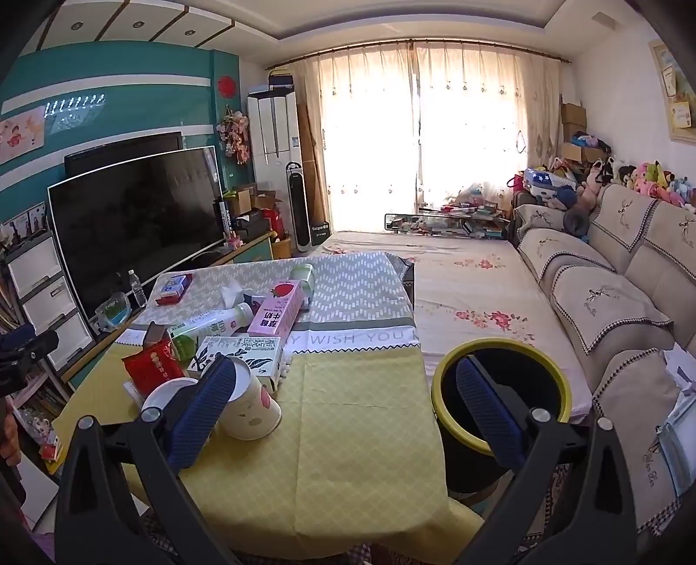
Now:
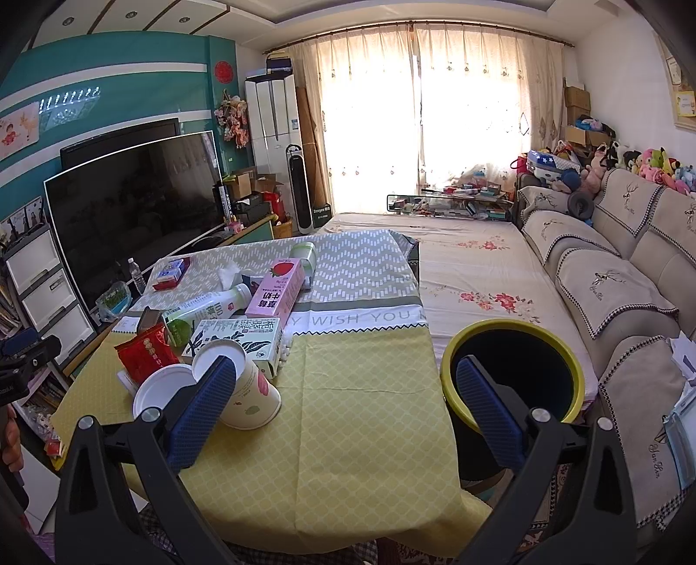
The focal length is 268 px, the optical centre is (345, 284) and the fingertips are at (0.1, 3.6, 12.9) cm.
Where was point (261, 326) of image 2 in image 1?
[263, 344]
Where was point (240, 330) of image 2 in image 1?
[243, 347]
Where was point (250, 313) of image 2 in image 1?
[252, 332]
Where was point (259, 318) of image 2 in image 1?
[260, 337]
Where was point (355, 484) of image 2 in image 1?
[350, 491]
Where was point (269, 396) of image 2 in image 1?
[270, 409]
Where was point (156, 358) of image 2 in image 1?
[162, 371]
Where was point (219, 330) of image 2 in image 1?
[222, 347]
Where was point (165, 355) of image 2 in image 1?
[171, 368]
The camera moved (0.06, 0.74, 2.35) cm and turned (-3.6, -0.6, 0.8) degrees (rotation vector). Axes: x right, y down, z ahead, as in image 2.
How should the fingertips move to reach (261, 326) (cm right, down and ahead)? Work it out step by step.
Same point in image 1: (263, 344)
Lens distortion: small
Corrected for the turn = (263, 344) rotated by (3.6, 0.6, -0.8) degrees = (268, 327)
Disparity in x = 268 - 261 = 7 px, too small to triangulate
Estimated depth ≈ 31.2 cm
Right of the camera ≈ -10.3 cm
Down from the camera ≈ 5.1 cm
From the fingertips = (right, down, depth) - fingertips = (-10.3, 5.1, 31.2) - (0.1, 3.6, 12.9) = (-10.4, 1.5, 18.3) cm
If I closed now, would that point be between the fingertips? no
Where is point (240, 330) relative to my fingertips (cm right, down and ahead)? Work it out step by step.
Same point in image 1: (243, 347)
Lens distortion: small
Corrected for the turn = (243, 347) rotated by (3.6, 0.6, -0.8) degrees = (248, 331)
Disparity in x = 248 - 240 = 8 px, too small to triangulate
Estimated depth ≈ 30.7 cm
Right of the camera ≈ -12.9 cm
Down from the camera ≈ 5.6 cm
From the fingertips = (right, down, depth) - fingertips = (-12.9, 5.6, 30.7) - (0.1, 3.6, 12.9) = (-13.0, 2.0, 17.8) cm
If I closed now, would that point be between the fingertips? no
